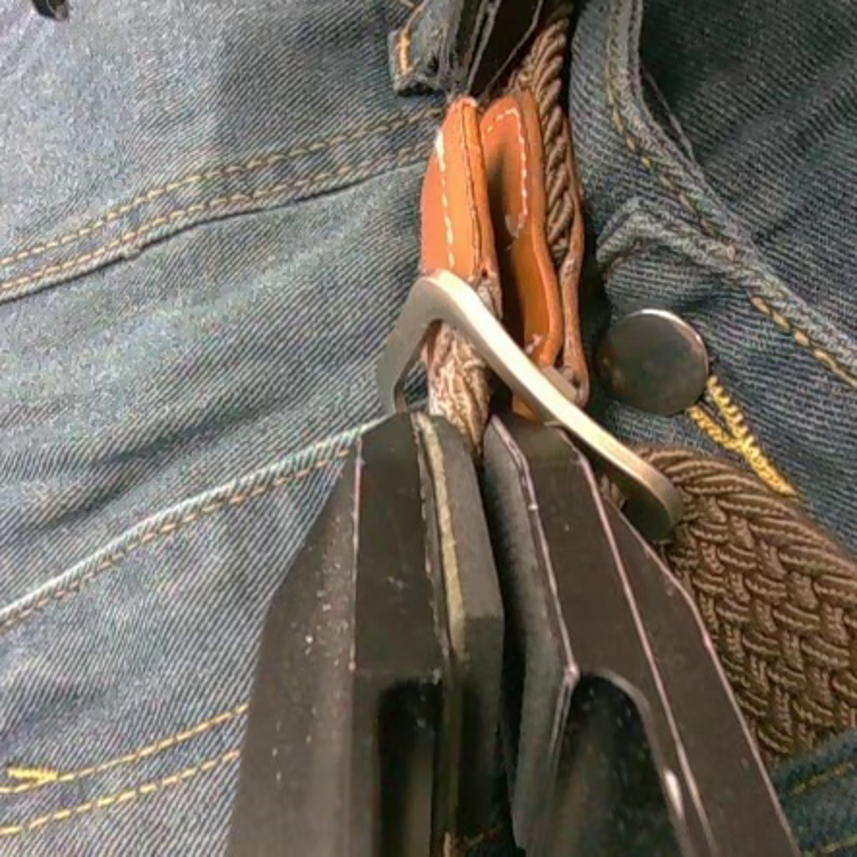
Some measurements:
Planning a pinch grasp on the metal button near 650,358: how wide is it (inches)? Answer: About 0.6 in.
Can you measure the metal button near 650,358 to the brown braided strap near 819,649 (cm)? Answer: About 4.1 cm.
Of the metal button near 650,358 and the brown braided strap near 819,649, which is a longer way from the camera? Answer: The metal button.
